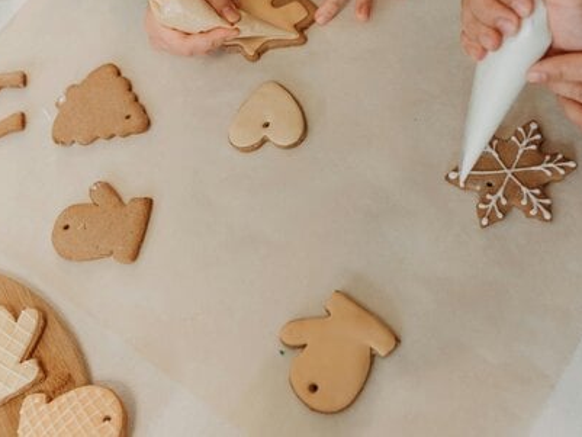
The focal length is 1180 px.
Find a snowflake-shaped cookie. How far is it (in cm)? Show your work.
Position in the image: (514, 176)
Edge pixels: (479, 195), (562, 154)
Size in the image = sqrt((562 - 479)^2 + (195 - 154)^2) = 93 px
Physical size ≈ 6.5 cm
Depth = focal length * physical size / size in the image = 1180 * 6.5 / 93 = 82.5 cm
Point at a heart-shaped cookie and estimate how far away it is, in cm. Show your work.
Position in the image: (269, 119)
Edge pixels: (230, 135), (299, 108)
Size in the image = sqrt((299 - 230)^2 + (135 - 108)^2) = 74 px
Physical size ≈ 5.7 cm
Depth = focal length * physical size / size in the image = 1180 * 5.7 / 74 = 90.9 cm
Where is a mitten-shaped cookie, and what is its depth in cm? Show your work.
Position in the image: (335, 353)
Edge pixels: (304, 401), (363, 309)
Size in the image = sqrt((363 - 304)^2 + (401 - 309)^2) = 109 px
Physical size ≈ 7.4 cm
Depth = focal length * physical size / size in the image = 1180 * 7.4 / 109 = 80.1 cm
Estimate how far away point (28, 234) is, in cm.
90.1
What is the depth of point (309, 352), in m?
0.80
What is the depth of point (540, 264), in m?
0.80
